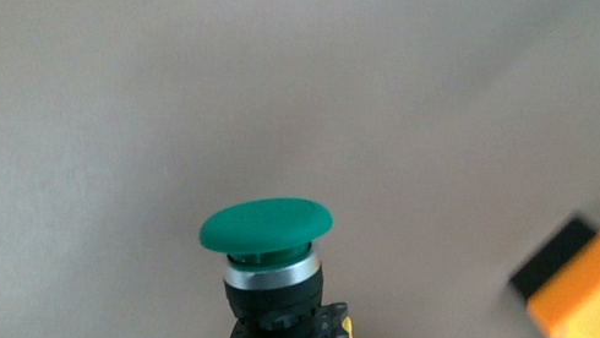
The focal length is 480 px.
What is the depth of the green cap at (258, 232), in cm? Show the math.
Real size ~ 3.5 cm
Endpoints: (200, 232), (325, 232)
Size in pixels = 325 - 200 = 125 px
Distance from the camera = focal length * real size / size in pixels = 480 * 3.5 / 125 = 13.4 cm
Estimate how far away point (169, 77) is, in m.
0.275
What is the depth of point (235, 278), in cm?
12.8
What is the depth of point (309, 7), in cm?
26.5
